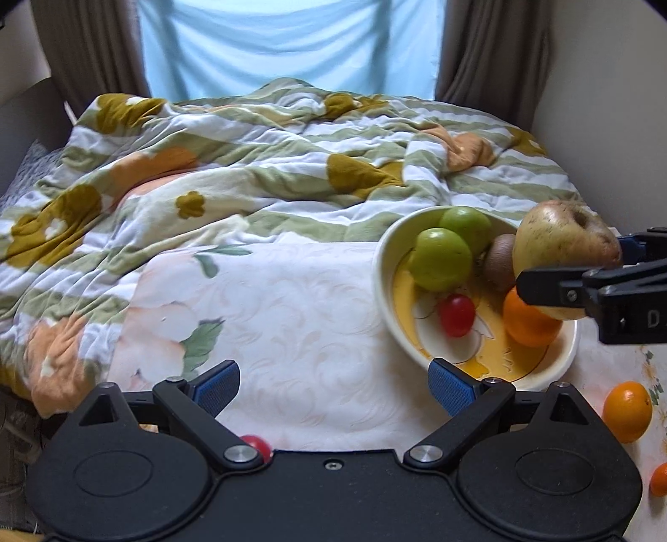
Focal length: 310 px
Please report the distance between the lens and the surface at (390, 119). Round it. Tell me briefly.
Looks like 86 cm.
Which is closer to the camera if you compare the surface at (547, 410) and the surface at (467, 48)? Tell me briefly.
The surface at (547, 410), it seems.
What distance is there between the surface at (347, 252) and the surface at (241, 39)? Round it. Tell me briefly.
Roughly 125 cm.
Which is the far one, the surface at (241, 39) or the surface at (129, 259)? Tell me briefly.
That's the surface at (241, 39).
how far behind the surface at (111, 395), depth-wise, is the surface at (347, 252)? Round it. Tell me briefly.
Just about 23 cm.
Measure the surface at (111, 395) to the surface at (129, 259), straight line. Round it. Tell me briefly.
My estimate is 56 cm.
How much is the distance from the surface at (547, 410) to the surface at (390, 119)? Round it. Tell me briefly.
~94 cm
